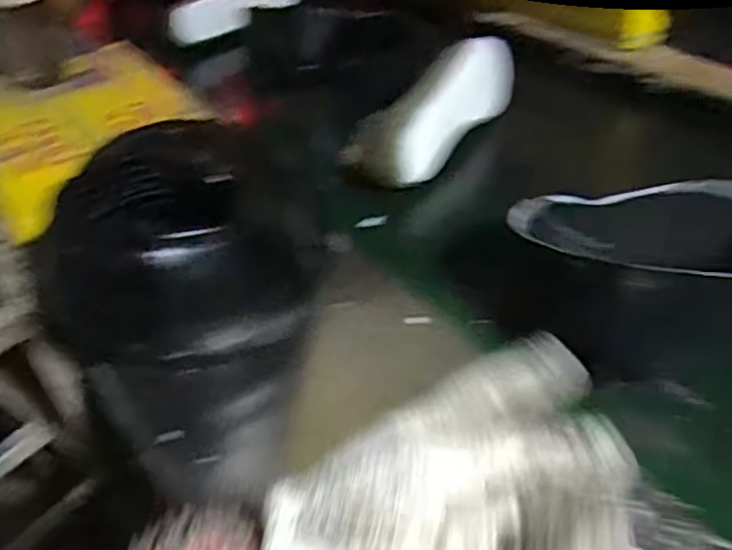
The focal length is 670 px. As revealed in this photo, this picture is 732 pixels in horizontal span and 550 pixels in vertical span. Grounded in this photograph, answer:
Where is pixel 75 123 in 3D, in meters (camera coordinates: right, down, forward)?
(-0.323, -0.168, 0.745)

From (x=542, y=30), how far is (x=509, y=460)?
2.409ft

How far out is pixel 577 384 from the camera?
315mm

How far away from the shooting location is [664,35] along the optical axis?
2.609 feet

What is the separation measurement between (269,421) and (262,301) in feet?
0.280

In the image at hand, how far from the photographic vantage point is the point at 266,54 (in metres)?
0.821

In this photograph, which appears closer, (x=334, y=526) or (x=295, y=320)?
(x=334, y=526)

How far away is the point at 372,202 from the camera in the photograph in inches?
25.76

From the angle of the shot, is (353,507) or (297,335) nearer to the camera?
(353,507)

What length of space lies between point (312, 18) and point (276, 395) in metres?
0.488

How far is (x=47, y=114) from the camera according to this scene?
2.445ft

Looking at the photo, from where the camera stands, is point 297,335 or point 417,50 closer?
point 297,335

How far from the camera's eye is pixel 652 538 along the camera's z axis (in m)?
0.352

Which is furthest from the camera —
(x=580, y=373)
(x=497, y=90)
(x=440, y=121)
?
(x=497, y=90)

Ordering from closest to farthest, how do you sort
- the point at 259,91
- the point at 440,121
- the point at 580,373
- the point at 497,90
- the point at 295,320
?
the point at 580,373 → the point at 295,320 → the point at 440,121 → the point at 497,90 → the point at 259,91

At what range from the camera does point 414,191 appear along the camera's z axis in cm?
66.9

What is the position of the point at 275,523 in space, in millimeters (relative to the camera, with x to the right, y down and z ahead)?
(-34, 94, 254)

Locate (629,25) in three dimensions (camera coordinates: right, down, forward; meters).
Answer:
(0.318, -0.301, 0.810)

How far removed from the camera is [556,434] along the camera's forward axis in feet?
0.988

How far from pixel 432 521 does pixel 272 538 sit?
0.199 feet

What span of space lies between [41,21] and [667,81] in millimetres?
758

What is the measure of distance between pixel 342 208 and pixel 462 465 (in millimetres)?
404

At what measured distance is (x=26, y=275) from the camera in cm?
46.5
